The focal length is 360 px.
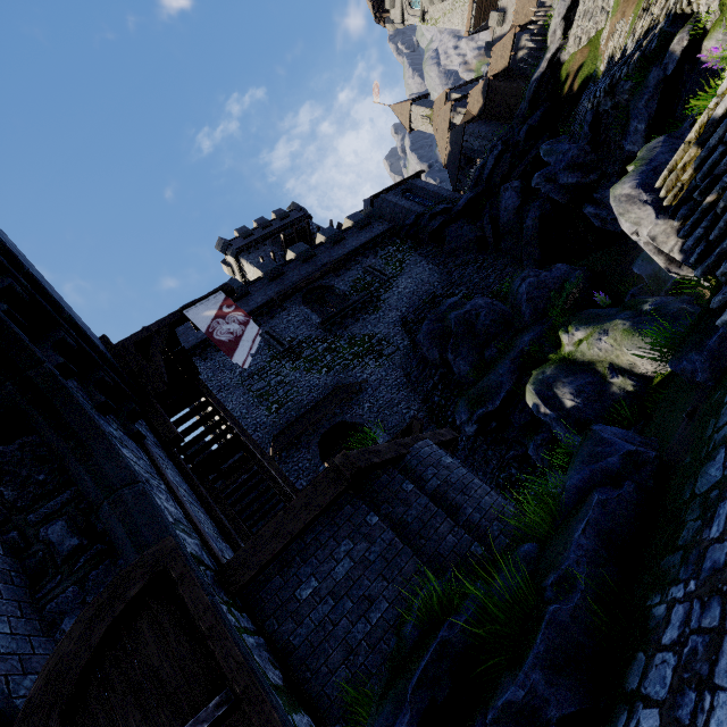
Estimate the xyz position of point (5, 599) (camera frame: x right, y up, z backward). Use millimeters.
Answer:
(-3054, -2009, -3098)

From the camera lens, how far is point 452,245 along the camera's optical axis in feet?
90.4

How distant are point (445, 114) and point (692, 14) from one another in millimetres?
36466

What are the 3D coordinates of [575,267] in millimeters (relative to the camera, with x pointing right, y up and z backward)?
(10181, 4613, -17469)

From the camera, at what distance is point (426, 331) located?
64.3ft

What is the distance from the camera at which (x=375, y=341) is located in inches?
885

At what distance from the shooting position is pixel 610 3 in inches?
819

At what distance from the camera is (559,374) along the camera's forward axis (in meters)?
11.2

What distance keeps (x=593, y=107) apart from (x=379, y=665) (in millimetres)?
21492

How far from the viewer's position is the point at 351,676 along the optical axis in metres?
4.84

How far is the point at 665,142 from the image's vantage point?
26.8 feet

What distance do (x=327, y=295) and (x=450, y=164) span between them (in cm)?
2525

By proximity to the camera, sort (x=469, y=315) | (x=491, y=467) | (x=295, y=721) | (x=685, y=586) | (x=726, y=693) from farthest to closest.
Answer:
1. (x=469, y=315)
2. (x=491, y=467)
3. (x=295, y=721)
4. (x=685, y=586)
5. (x=726, y=693)

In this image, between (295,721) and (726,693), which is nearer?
(726,693)

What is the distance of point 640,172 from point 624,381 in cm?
505

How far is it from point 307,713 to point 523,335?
14.1 m

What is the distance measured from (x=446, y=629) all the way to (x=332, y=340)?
19508mm

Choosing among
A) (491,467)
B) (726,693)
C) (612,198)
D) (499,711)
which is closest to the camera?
(726,693)

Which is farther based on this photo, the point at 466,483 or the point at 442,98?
the point at 442,98

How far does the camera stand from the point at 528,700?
308 cm

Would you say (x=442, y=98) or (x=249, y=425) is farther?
(x=442, y=98)

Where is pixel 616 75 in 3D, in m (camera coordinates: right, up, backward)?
(9.96, 11.35, -14.33)

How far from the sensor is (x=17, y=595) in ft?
10.6
